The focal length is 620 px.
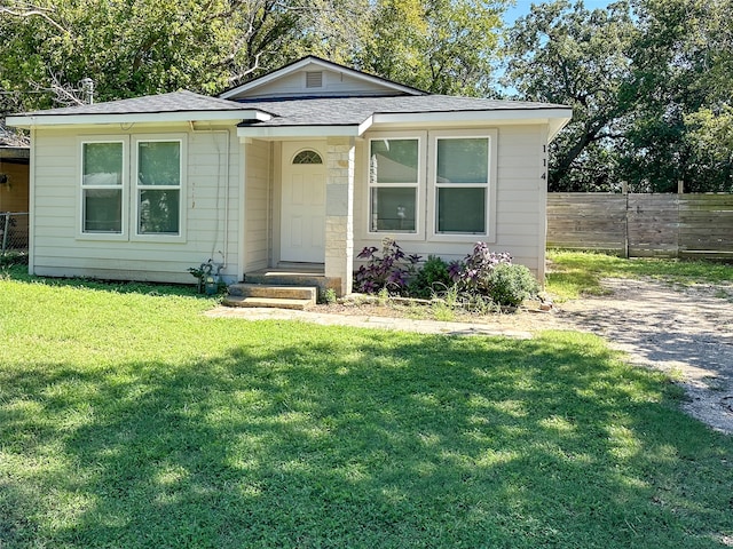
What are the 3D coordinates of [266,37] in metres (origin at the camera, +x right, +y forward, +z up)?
(-3.63, 22.58, 8.60)

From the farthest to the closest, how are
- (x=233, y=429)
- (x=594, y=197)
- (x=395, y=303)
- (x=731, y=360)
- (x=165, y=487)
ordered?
(x=594, y=197)
(x=395, y=303)
(x=731, y=360)
(x=233, y=429)
(x=165, y=487)

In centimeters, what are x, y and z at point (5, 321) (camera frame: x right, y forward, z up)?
(-383, 662, -50)

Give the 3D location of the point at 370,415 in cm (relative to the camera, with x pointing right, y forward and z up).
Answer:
(3, 418, -95)

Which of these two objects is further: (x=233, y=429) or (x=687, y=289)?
(x=687, y=289)

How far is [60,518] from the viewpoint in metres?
2.80

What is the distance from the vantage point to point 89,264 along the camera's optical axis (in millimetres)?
10234

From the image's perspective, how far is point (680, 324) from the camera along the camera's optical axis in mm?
7852

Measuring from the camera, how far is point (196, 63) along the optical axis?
1756cm

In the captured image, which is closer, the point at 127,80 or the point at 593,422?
the point at 593,422

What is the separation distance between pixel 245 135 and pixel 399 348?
4.52 m

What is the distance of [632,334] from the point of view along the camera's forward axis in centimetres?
719

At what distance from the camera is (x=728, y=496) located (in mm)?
3156

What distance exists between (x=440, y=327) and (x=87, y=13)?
1524 cm

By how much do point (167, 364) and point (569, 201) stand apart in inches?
566

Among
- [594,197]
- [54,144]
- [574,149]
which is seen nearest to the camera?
[54,144]

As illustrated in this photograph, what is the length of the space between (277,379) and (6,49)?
1705cm

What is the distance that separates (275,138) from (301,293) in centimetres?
259

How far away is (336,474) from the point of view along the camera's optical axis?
3289 millimetres

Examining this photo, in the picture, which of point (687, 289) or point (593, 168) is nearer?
point (687, 289)

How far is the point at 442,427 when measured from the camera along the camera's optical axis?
401 cm

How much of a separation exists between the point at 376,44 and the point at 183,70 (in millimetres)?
7637

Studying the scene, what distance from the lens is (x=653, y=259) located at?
16375mm
